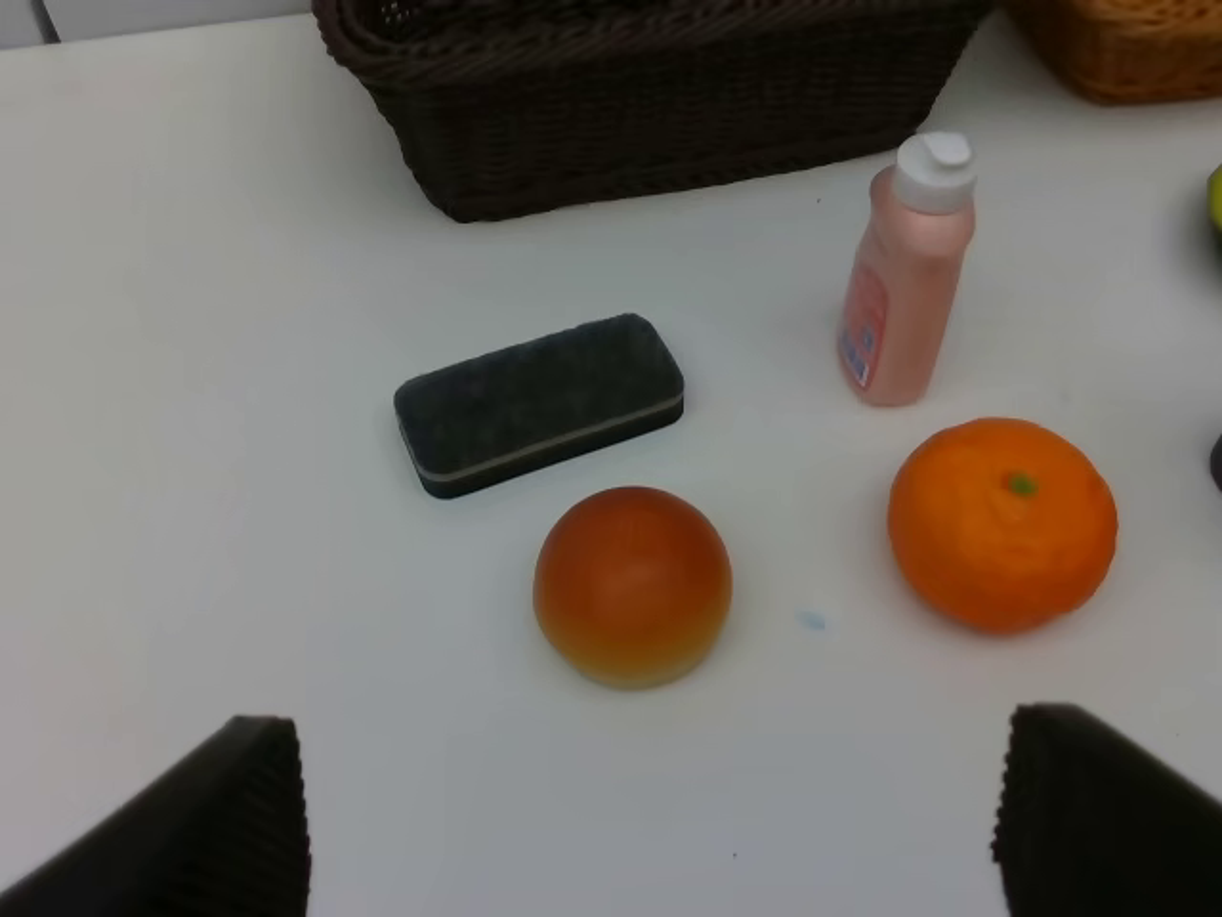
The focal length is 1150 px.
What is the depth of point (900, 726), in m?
0.360
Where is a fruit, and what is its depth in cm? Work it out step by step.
Location: (631, 583)
Edges: (544, 542), (720, 630)
Apparent size = sqrt((720 - 544)**2 + (630 - 542)**2) = 197 px
True size ~ 6.0 cm
Depth = focal length * true size / apparent size = 1150 * 6.0 / 197 = 35.0 cm
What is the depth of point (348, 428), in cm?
43.3
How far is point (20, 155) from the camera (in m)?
0.533
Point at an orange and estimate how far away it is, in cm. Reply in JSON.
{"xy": [1003, 526], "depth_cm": 35.1}
